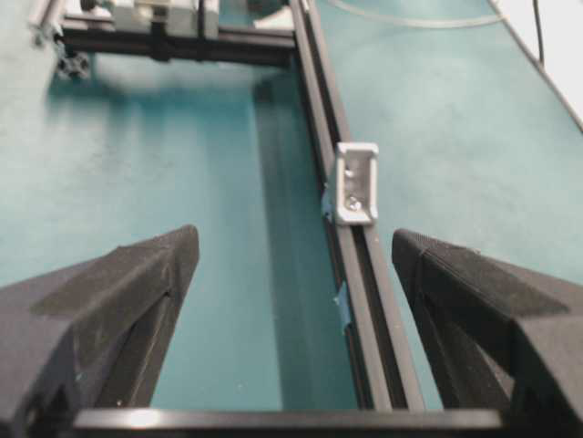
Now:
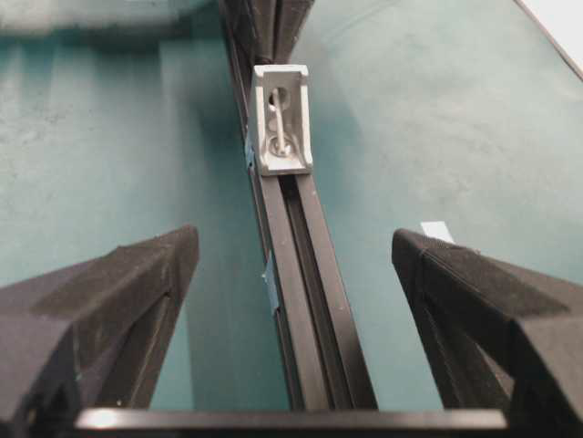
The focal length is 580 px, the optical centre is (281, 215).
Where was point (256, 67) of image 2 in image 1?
[339, 145]
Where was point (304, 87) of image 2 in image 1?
[374, 160]
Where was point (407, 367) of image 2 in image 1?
hidden
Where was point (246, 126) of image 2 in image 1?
[324, 184]
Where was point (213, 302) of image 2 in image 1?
[296, 317]
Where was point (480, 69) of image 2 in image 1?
[508, 137]
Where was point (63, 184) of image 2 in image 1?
[180, 220]
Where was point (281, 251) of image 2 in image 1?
[353, 283]
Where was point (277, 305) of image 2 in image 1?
[348, 322]
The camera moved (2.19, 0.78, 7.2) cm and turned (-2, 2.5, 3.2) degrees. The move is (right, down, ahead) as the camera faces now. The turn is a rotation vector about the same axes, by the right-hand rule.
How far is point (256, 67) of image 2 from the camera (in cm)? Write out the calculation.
Match in image 1: (339, 145)
Lens distortion: small
Corrected for the turn = (339, 145) rotated by (2, -2.5, -3.2) degrees = (309, 122)
Disparity in y = 122 - 67 = 55 px
Pixels from centre = 122 - 215 = -93 px
Depth = (focal length · move down - pixels from centre · move ahead) / disparity = (580 · 0.78 - (-93) · 7.2) / 55 = (452.4 - (-669.6)) / 55 = 1122 / 55 = 20.4 cm
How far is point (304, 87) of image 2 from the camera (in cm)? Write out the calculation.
Match in image 1: (374, 160)
Lens distortion: small
Corrected for the turn = (374, 160) rotated by (2, -2.5, -3.2) degrees = (345, 135)
Disparity in y = 135 - 87 = 48 px
Pixels from centre = 135 - 215 = -80 px
Depth = (focal length · move down - pixels from centre · move ahead) / disparity = (580 · 0.78 - (-80) · 7.2) / 48 = (452.4 - (-576)) / 48 = 1028.4 / 48 = 21.4 cm
